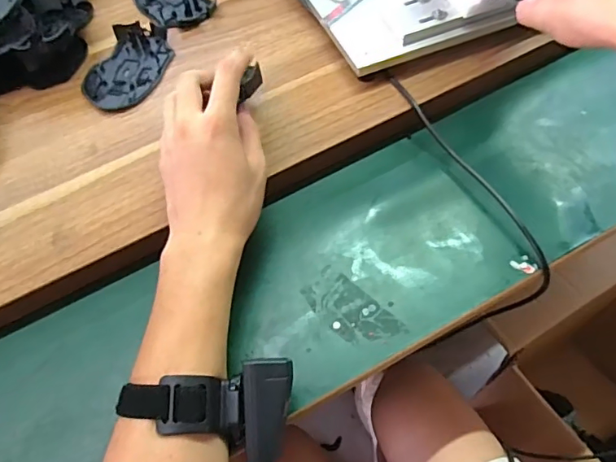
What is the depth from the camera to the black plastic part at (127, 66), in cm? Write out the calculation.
Edge pixels: (154, 24), (103, 112)
Physical size across the line of sight ≈ 10.3 cm
Apparent size = sqrt((154 - 103)^2 + (112 - 24)^2) = 102 px
Focal length ≈ 500 px
Distance from the camera = focal length * physical size / apparent size = 500 * 10.3 / 102 = 50.5 cm
